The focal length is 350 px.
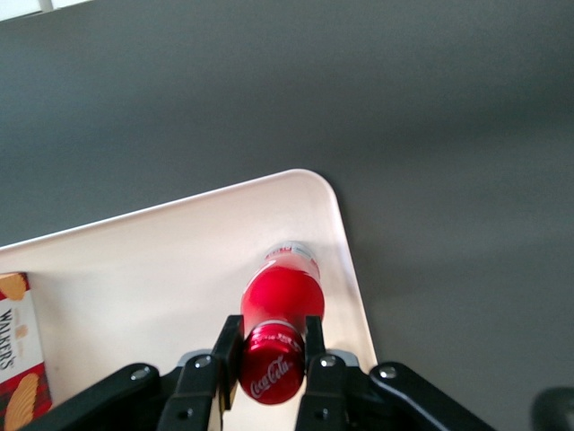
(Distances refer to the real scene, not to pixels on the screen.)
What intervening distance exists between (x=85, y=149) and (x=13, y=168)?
0.234ft

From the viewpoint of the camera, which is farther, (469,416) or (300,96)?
(300,96)

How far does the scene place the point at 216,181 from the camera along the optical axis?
0.311 meters

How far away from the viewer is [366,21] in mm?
299

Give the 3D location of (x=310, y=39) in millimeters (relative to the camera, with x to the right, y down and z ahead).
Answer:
(17, -155, 301)

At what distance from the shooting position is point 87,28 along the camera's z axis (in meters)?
0.307

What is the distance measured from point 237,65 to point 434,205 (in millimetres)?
214

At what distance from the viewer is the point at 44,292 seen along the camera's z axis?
319 mm

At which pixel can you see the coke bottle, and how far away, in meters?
(280, 305), 0.165 meters

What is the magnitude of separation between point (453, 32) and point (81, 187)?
36.0 centimetres

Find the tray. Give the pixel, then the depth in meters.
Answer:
(134, 269), 0.316 meters

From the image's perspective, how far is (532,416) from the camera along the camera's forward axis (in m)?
0.313

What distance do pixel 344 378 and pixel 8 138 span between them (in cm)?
36.9

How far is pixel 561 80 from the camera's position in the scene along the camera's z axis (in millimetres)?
296

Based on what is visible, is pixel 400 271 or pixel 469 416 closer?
pixel 469 416

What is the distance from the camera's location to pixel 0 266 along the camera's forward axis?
319mm

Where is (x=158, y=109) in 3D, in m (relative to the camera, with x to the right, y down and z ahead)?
(-0.119, -0.096, 0.309)

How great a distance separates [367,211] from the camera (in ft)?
1.011

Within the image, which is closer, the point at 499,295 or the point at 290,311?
the point at 290,311
